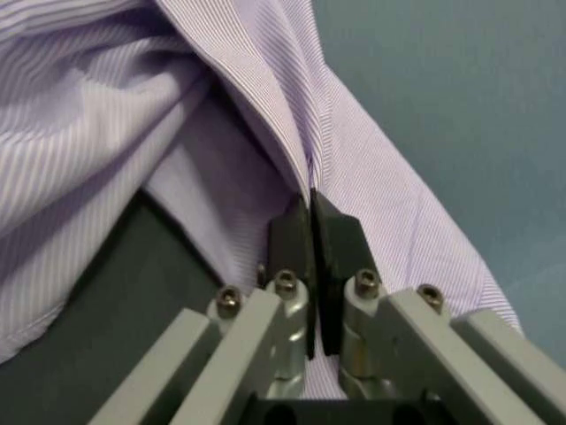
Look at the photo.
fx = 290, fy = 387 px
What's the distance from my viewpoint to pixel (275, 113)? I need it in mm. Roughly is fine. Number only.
132
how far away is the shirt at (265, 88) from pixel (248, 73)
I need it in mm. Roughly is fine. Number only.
9
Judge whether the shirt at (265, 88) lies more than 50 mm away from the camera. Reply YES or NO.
YES
